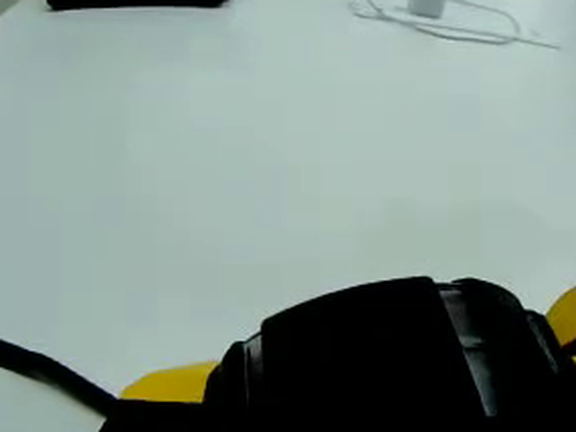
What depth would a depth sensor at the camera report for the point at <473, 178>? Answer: 25.0 cm
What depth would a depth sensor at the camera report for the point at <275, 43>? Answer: 37.3 cm
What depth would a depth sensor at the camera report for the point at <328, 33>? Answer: 40.0 cm
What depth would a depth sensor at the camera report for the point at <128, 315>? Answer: 17.3 cm
